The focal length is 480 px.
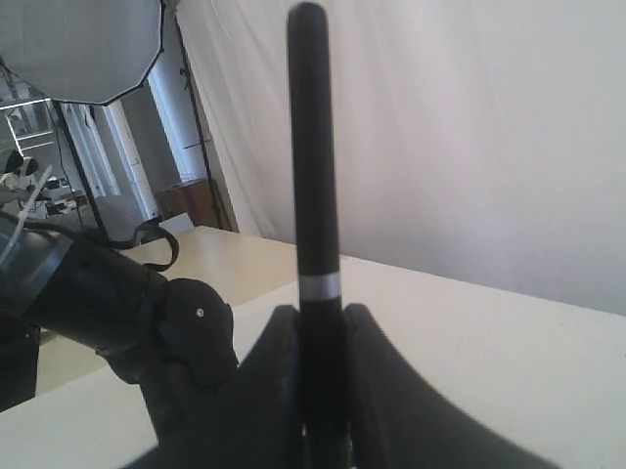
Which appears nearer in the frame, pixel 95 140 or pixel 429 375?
pixel 429 375

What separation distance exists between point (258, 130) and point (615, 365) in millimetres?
1399

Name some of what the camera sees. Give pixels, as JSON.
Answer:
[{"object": "silver band", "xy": [320, 288]}]

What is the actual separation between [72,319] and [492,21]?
69.8 cm

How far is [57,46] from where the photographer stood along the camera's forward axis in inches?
87.86

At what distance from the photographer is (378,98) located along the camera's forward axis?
103.6 cm

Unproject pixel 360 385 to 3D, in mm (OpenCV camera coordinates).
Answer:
(9, 31, 87)

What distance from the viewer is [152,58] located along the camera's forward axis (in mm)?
2533

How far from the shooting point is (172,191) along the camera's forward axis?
336.4 centimetres

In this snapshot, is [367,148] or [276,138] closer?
[367,148]

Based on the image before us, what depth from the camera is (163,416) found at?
29.6 centimetres

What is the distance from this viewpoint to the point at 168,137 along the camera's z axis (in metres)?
3.412

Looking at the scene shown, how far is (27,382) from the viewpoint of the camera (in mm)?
1014

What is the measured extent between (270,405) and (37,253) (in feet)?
0.790

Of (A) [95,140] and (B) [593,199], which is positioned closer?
(B) [593,199]

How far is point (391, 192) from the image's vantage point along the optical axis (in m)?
1.100

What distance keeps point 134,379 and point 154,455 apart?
0.279 m

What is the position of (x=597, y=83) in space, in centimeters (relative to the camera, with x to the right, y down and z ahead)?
(36.3, -16.6, 62.0)
